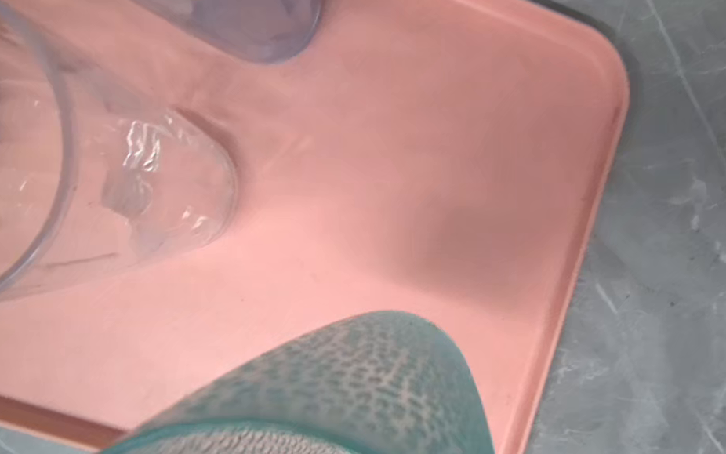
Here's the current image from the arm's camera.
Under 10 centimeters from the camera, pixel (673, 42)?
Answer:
No.
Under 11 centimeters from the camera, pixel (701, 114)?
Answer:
No.
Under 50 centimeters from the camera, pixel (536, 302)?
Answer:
Yes.
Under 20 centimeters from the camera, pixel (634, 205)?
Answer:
No.
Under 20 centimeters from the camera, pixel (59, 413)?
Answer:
No.
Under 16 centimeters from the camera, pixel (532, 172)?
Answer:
No.
